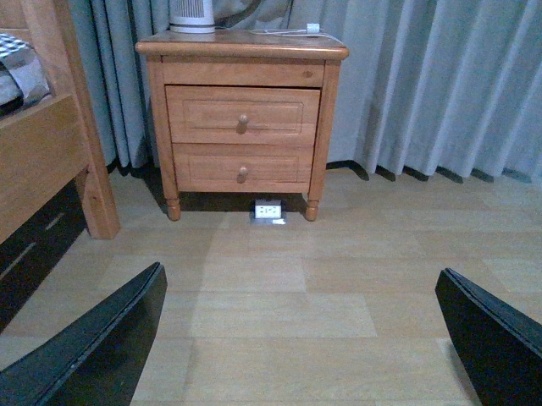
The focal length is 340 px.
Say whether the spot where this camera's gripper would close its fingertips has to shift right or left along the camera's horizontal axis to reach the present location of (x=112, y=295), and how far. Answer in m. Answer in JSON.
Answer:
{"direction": "left", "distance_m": 0.047}

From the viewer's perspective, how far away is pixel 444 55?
1.10 metres

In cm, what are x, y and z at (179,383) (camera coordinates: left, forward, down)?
(15.7, 58.2, 30.5)

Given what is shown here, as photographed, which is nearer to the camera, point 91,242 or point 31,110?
point 31,110

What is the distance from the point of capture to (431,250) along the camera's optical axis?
36.70 inches

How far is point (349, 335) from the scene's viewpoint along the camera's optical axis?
2.239ft

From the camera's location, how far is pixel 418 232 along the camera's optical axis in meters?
1.01

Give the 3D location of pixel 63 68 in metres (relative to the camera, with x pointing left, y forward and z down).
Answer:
(0.430, 0.693, -0.288)

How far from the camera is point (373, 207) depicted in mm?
1120

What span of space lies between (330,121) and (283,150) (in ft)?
0.47

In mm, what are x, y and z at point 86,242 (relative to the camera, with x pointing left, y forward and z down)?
(499, 911, 94)

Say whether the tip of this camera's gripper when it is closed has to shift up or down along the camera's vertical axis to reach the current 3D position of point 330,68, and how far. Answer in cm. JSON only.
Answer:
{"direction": "up", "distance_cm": 34.9}

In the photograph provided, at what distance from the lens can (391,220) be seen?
1.06 m

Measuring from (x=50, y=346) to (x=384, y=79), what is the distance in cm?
122.9

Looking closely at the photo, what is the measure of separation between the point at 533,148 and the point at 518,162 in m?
0.07

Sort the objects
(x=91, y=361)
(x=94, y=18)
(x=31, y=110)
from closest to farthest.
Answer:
(x=91, y=361), (x=31, y=110), (x=94, y=18)

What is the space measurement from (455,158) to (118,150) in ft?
4.18

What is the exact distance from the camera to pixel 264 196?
3.660 ft

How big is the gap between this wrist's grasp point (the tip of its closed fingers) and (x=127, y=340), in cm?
4.9

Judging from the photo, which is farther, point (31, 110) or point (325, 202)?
point (325, 202)

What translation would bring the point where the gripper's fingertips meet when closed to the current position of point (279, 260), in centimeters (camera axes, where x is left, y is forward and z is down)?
(-1.3, 77.4, 11.4)

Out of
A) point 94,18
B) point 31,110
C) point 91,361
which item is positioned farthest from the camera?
point 94,18

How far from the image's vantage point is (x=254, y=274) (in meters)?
0.83

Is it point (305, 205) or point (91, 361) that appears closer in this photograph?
point (91, 361)

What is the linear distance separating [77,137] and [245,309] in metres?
0.54

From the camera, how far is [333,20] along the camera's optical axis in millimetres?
1052

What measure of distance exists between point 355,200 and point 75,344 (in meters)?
1.15
